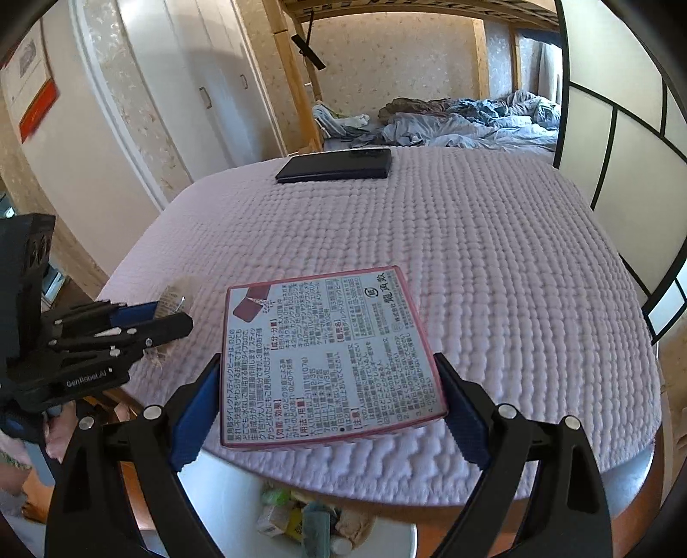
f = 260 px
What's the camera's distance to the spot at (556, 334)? The range from the camera to the spot at (556, 334) is 0.15 metres.
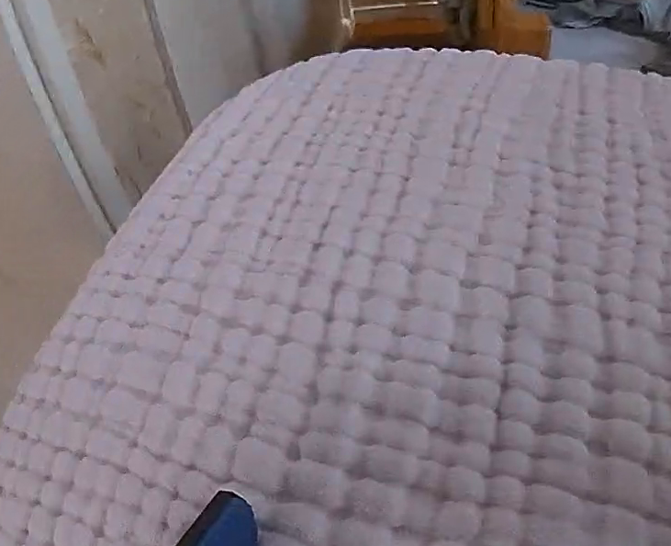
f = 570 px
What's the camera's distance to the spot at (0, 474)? The range from the camera to the spot at (0, 474) is 0.13 metres.
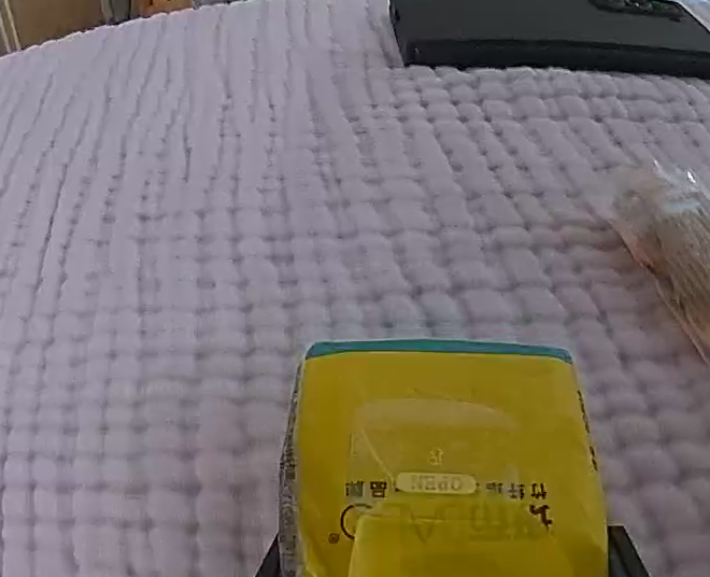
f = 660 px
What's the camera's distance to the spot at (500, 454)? The range from the camera to the spot at (500, 454) is 0.11 metres.
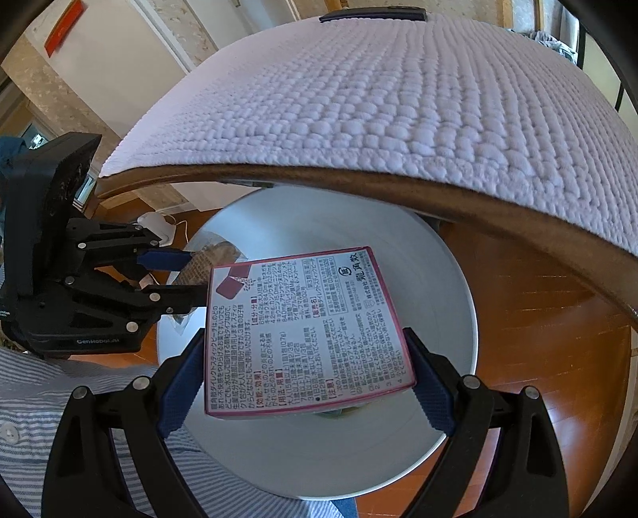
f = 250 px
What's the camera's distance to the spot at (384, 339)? The range from the camera to the spot at (384, 339) is 0.10 metres.
